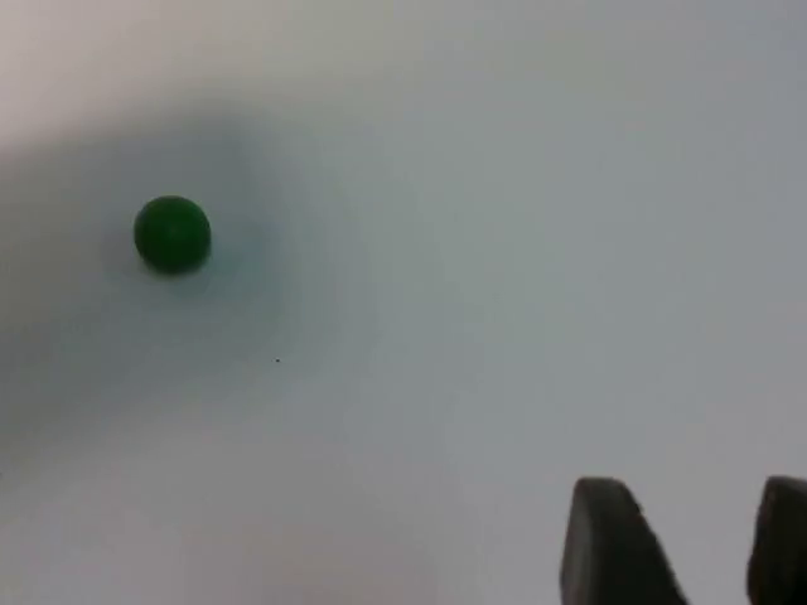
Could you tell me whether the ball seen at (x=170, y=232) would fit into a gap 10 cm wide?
yes
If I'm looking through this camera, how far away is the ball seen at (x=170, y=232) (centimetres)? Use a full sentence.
The camera sees the ball seen at (x=170, y=232) at a depth of 43.5 cm.
